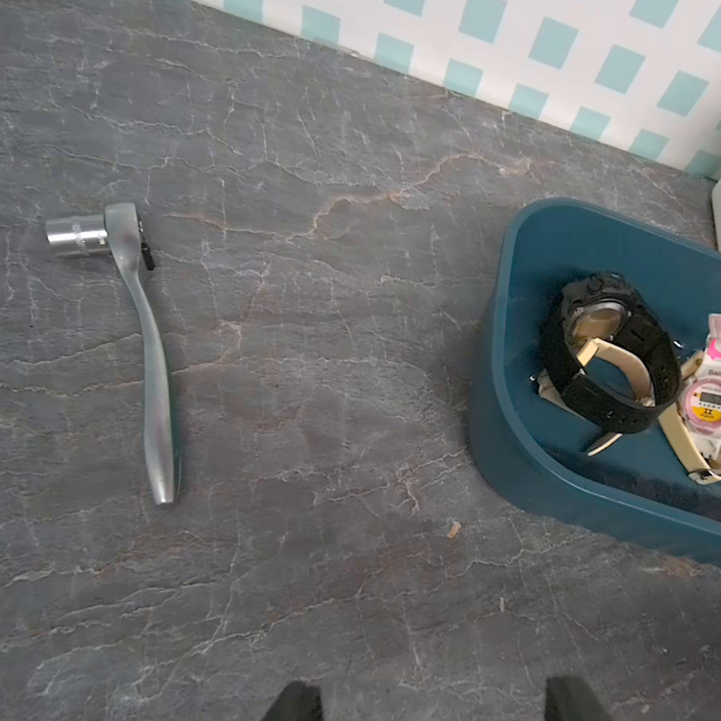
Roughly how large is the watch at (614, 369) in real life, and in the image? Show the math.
Real span ≈ 8.2 cm
Edge pixels: (562, 290), (651, 424)
Span in pixels = √((651 − 562)² + (424 − 290)²) = 161 px
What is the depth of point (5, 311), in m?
0.248
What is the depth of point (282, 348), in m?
0.280
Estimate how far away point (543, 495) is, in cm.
23.7
